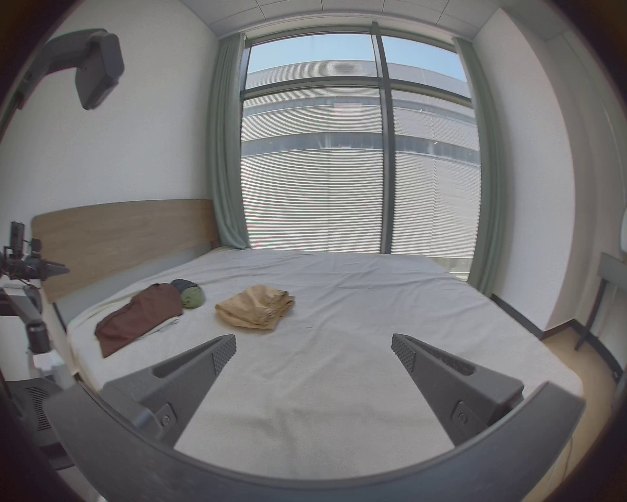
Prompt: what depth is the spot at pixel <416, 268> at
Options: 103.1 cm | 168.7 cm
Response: 103.1 cm

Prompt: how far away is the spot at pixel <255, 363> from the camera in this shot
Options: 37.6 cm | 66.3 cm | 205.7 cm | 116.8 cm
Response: 37.6 cm

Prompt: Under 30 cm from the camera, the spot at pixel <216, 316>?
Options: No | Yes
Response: No

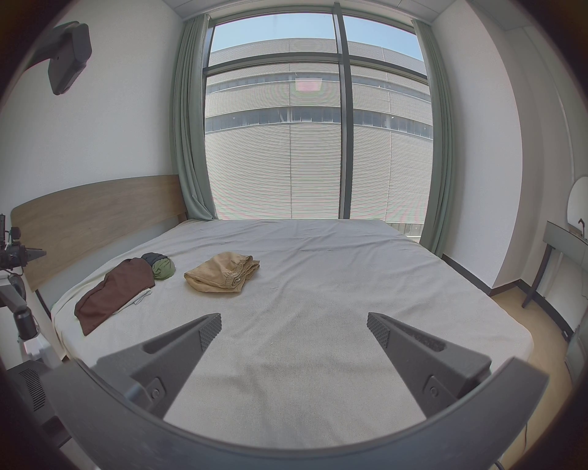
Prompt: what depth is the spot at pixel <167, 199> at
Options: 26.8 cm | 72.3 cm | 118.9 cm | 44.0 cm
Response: 118.9 cm

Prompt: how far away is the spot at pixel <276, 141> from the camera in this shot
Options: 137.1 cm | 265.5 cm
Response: 137.1 cm

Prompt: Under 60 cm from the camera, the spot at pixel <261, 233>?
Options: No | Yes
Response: No

